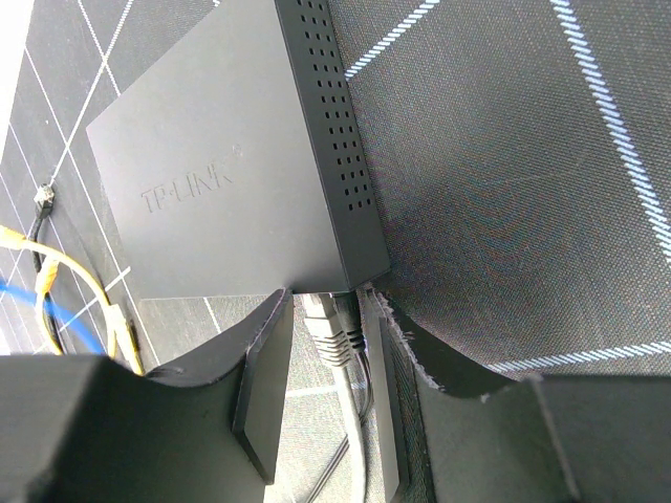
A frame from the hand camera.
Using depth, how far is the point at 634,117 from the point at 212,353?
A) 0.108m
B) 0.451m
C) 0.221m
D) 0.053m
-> A
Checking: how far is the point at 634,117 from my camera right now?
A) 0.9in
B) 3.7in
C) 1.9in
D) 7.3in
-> B
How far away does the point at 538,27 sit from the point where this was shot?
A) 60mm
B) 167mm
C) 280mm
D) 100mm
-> D
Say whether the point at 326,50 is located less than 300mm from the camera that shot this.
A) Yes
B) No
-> A
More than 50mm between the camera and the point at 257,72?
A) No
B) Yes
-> B
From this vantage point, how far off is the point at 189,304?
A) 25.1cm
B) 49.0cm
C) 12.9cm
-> A
